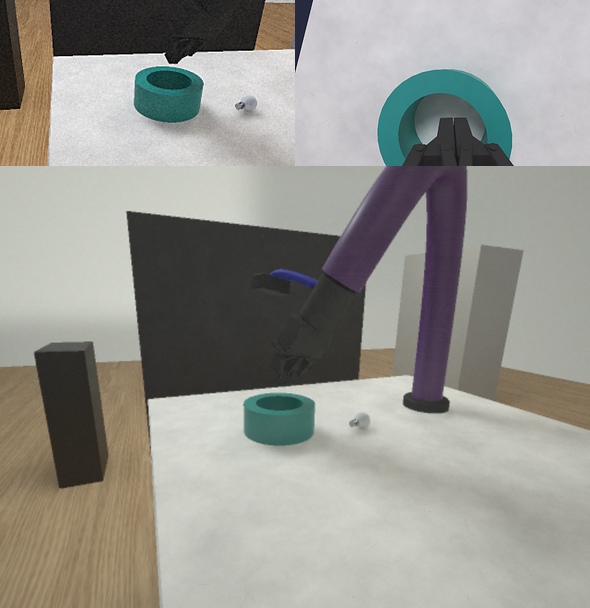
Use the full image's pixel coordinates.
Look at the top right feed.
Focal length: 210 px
Input: Let me know the depth of the roll of tape. (Unit: mm)
Output: 174mm
Input: Work out how far left or right the roll of tape is from the claw. (Unit: mm)
Output: 24mm left
